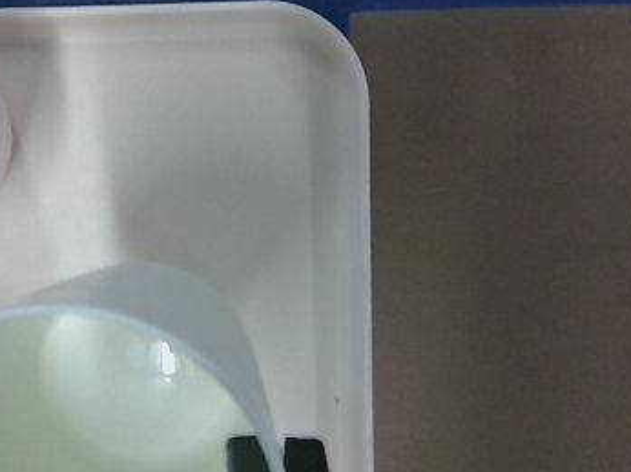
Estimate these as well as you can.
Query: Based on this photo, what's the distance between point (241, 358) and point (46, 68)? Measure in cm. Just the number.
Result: 15.3
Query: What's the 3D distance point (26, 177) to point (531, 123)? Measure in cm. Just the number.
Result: 17.8
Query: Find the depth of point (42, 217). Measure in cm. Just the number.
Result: 29.1
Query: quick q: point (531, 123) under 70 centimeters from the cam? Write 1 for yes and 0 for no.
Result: 1
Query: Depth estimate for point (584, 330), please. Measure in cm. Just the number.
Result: 31.9
